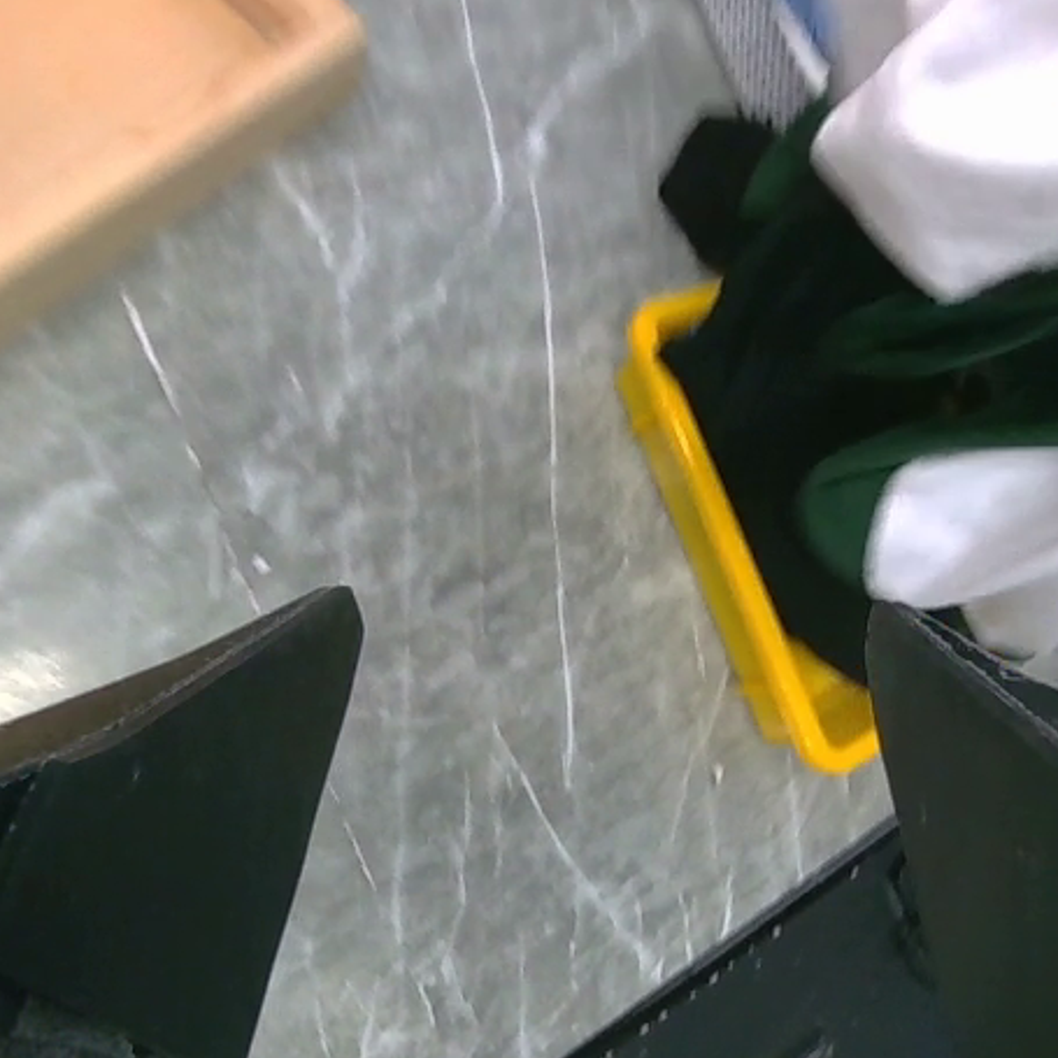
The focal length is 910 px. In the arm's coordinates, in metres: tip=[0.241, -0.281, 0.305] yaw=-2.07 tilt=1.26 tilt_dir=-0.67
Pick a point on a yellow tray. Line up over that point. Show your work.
Yellow tray: at (808, 724)
Going straight down, the gripper lands at: (325, 737)
Error right in the picture ~ 0.207 m
Error up in the picture ~ 0.013 m
Picture right, in the arm's axes = (cos(yaw), sin(yaw)) = (cos(-2.07), sin(-2.07)) = (-0.479, -0.878)
Picture up, in the arm's axes = (-sin(yaw), cos(yaw)) = (0.878, -0.479)
Move = error right * picture right + error up * picture up = 0.207 * (-0.479, -0.878) + 0.013 * (0.878, -0.479) = (-0.088, -0.188) m
New position = tip + move = (0.241, -0.281) + (-0.088, -0.188) = (0.153, -0.469) m
Length of the move = sqrt((-0.088)**2 + (-0.188)**2) = 0.208 m
Lined up before the move (within 0.02 m)? 0.208 >= 0.02, so no
